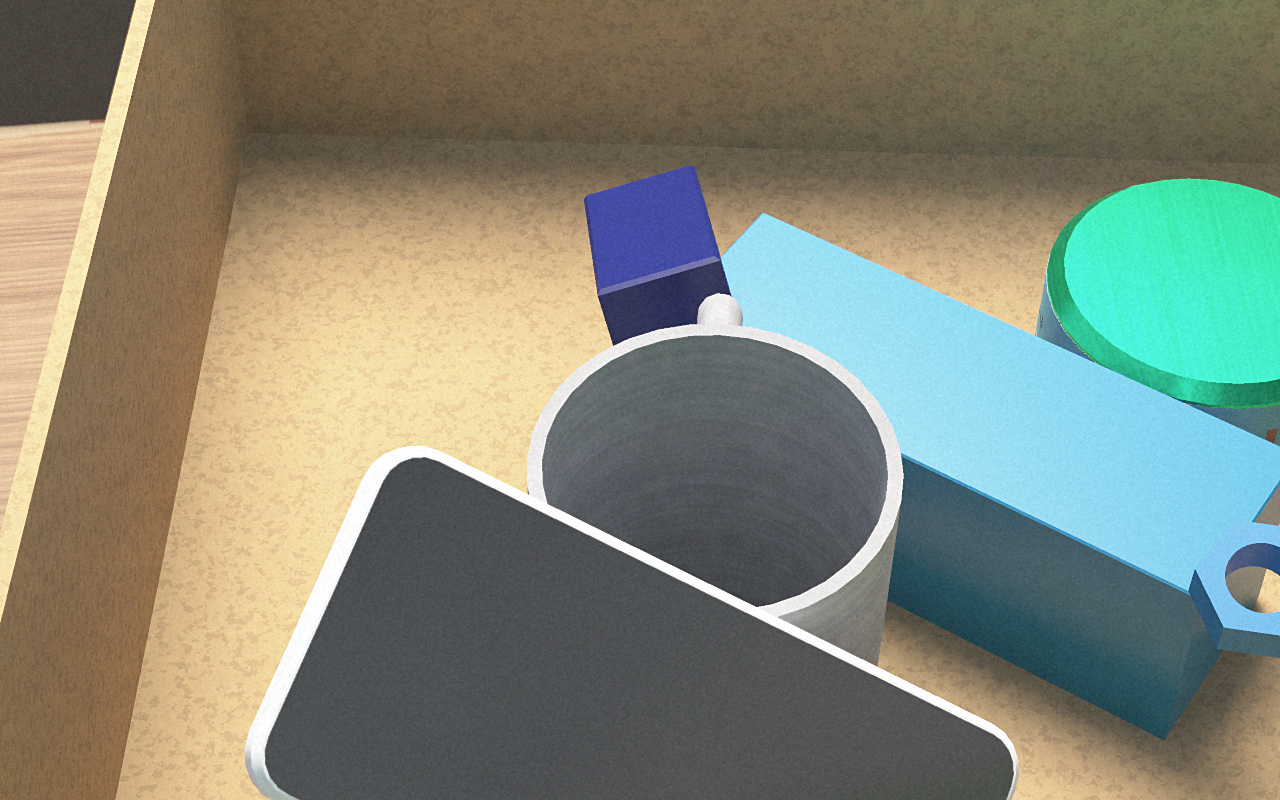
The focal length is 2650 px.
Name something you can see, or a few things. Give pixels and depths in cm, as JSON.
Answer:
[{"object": "phone", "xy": [575, 672], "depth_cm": 47.9}]

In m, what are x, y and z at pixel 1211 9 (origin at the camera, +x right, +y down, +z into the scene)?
(0.158, -0.108, 0.735)

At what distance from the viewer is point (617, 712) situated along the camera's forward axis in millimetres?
481

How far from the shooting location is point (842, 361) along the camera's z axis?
64.1 cm

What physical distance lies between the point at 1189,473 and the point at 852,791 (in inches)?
6.30

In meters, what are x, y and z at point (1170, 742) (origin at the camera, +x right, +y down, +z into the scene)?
(0.126, 0.081, 0.630)

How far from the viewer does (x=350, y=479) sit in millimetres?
684

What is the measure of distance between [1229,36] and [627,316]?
22.9cm

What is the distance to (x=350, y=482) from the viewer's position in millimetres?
683

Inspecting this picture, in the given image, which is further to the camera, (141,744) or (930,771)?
(141,744)

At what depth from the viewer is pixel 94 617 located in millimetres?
585

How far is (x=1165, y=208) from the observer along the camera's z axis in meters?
0.71

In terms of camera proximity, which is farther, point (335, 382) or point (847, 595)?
point (335, 382)

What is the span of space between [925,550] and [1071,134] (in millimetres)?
182

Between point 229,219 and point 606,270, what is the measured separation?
0.563 ft

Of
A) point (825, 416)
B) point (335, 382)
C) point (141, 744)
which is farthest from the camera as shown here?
point (335, 382)

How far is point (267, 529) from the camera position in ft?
2.20

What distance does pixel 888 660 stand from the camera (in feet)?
2.12
